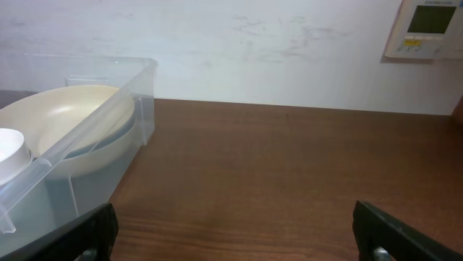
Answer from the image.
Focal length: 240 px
the container at (x=65, y=184) lateral position vs fingertips: 15.4 cm to the left
TCP to the container at (x=65, y=184) along tool axis: 10.4 cm
